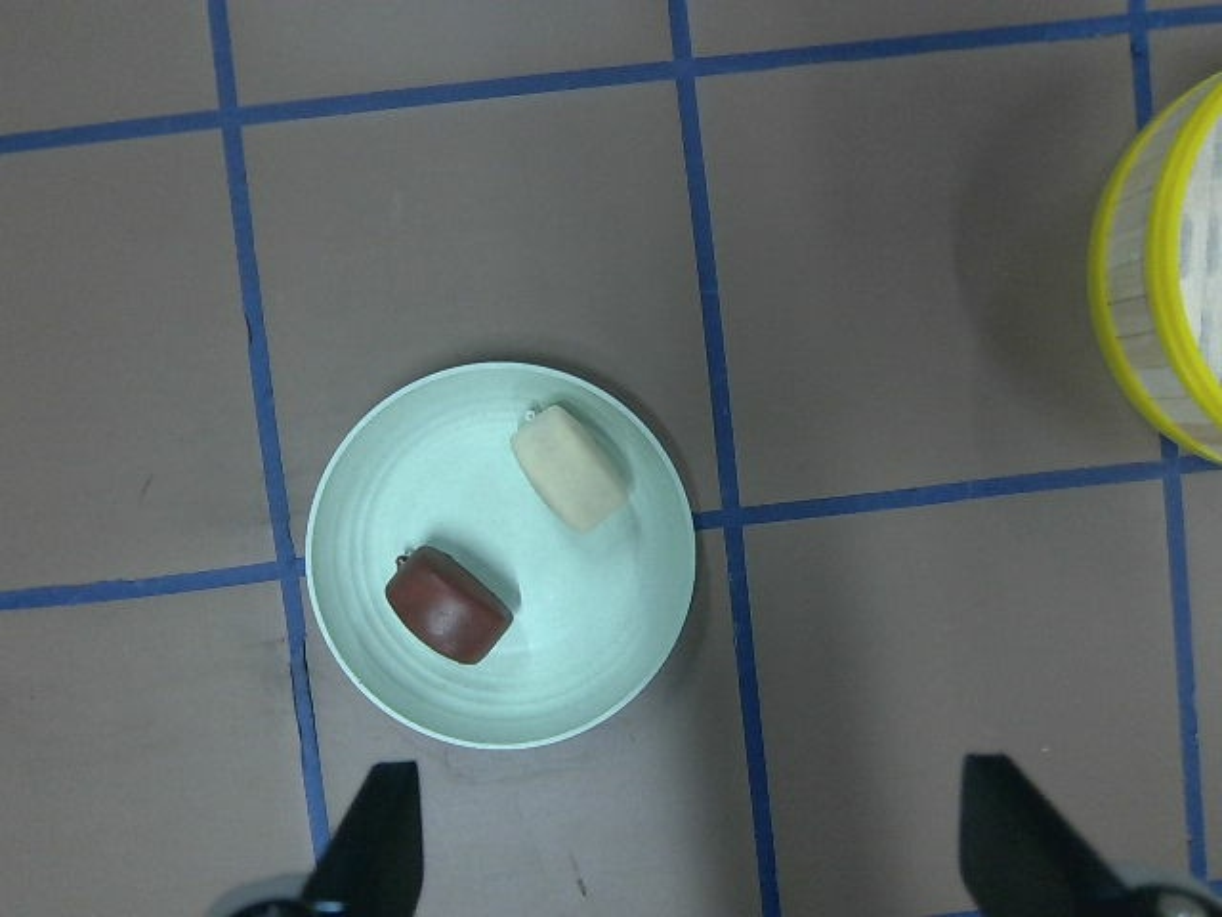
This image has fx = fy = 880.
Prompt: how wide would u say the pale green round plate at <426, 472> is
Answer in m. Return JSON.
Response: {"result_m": 0.200}

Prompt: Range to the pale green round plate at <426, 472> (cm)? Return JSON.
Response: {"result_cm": 47.8}

